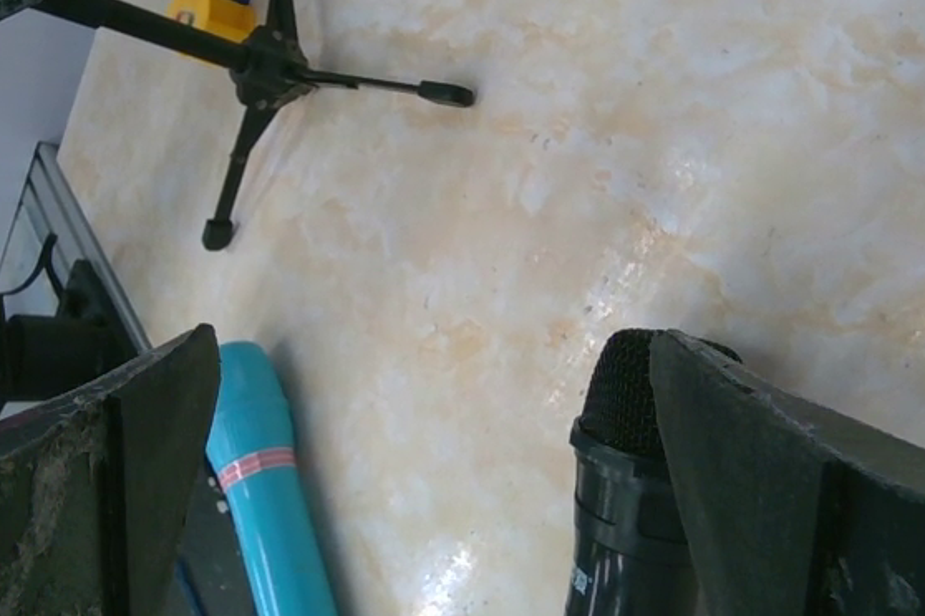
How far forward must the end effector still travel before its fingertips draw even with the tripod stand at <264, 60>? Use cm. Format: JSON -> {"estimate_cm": 22.4}
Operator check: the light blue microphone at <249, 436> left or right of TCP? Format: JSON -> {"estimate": "left"}
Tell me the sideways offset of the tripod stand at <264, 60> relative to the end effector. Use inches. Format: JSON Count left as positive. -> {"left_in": 3.6}
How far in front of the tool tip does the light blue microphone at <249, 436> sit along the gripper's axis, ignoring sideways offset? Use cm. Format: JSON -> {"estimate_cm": 7.2}
